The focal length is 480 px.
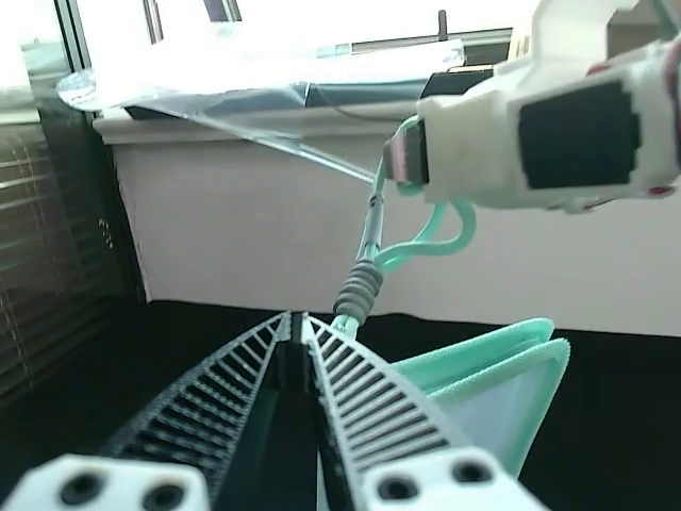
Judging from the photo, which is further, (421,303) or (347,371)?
(421,303)

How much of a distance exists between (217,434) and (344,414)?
0.024 metres

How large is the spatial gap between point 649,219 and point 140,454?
0.602 meters

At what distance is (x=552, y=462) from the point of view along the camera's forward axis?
0.452m

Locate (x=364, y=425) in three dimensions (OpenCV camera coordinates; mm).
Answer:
(7, 33, 91)

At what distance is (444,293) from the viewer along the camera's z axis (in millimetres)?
645

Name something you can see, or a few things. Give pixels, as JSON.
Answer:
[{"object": "pouch", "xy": [495, 384]}]

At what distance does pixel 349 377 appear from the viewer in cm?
10.6

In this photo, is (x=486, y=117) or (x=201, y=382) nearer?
(x=201, y=382)

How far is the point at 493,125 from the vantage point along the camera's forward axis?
15.9 cm

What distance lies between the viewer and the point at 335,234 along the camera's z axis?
0.653 metres

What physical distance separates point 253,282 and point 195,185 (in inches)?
6.50

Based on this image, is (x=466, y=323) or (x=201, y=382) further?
(x=466, y=323)

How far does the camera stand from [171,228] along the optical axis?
73.5 cm

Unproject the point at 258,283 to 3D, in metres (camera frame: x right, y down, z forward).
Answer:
(-0.107, 0.053, 0.725)

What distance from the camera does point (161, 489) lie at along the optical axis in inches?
2.80

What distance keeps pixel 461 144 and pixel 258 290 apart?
1.928ft

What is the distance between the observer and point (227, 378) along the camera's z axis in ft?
0.345
